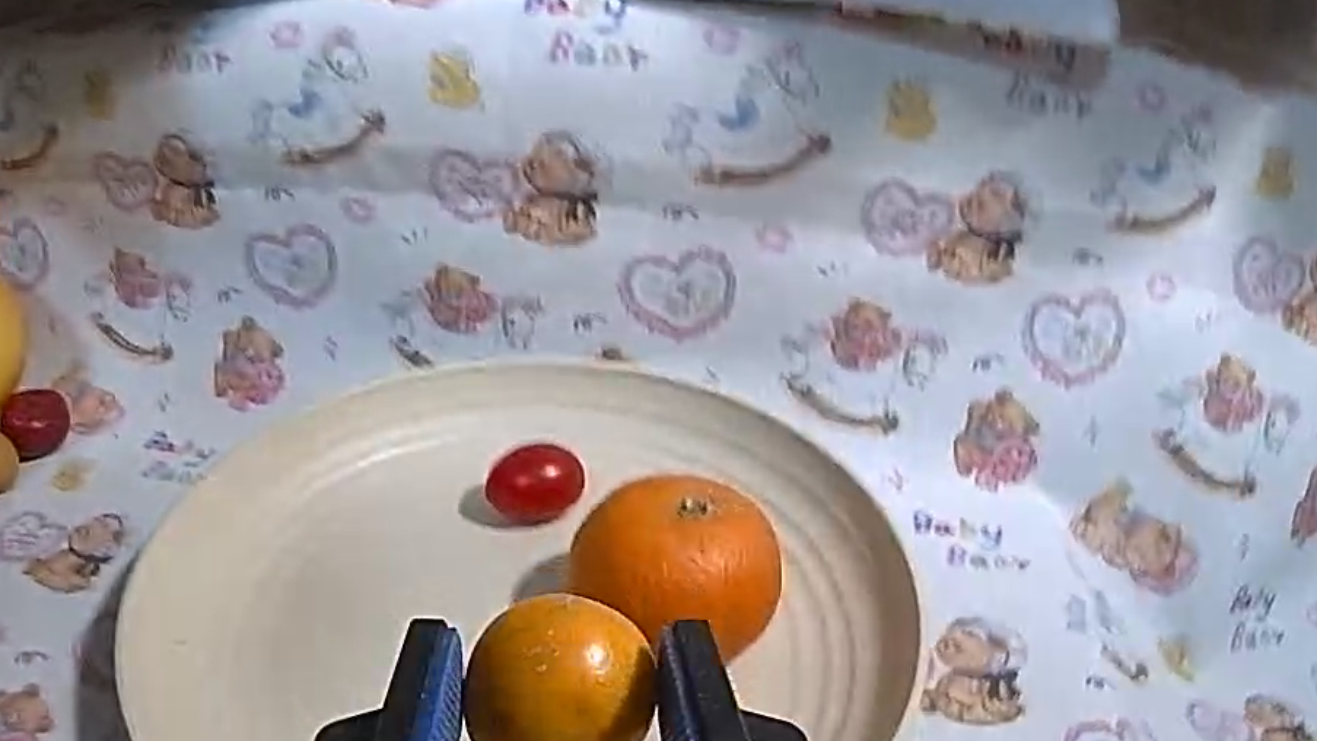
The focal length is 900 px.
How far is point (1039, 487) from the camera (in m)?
0.270
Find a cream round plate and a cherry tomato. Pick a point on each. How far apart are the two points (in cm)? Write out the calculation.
Cream round plate: at (270, 604), depth ≈ 22.8 cm
Cherry tomato: at (530, 486), depth ≈ 24.9 cm
Gap across the image ≈ 7.6 cm
Depth gap = 24.9 − 22.8 = 2.1 cm
Total distance = √(gap across the image² + depth gap²) = √(7.6² + 2.1²) = 7.9 cm
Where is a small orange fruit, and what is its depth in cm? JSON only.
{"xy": [562, 677], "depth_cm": 11.3}
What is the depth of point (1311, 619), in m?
0.239
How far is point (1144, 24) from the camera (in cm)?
26.3
